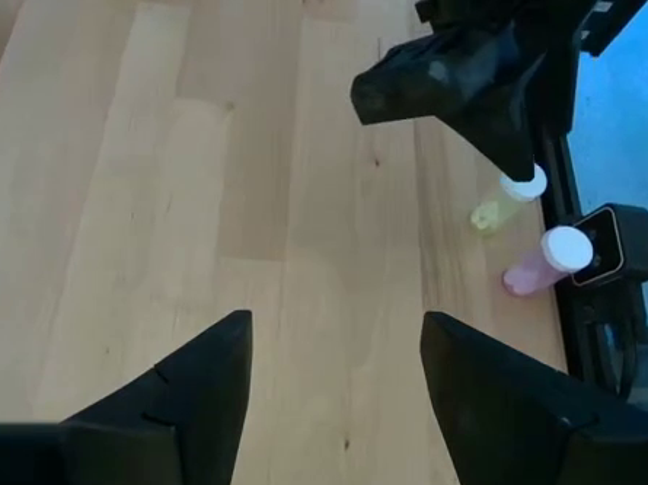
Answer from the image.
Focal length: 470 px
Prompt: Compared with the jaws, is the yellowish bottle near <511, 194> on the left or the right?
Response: right

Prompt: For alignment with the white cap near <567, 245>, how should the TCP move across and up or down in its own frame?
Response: 148 mm to the right; 30 mm down

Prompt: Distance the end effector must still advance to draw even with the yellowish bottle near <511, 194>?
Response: 185 mm

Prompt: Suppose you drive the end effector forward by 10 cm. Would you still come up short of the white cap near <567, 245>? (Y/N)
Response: Y

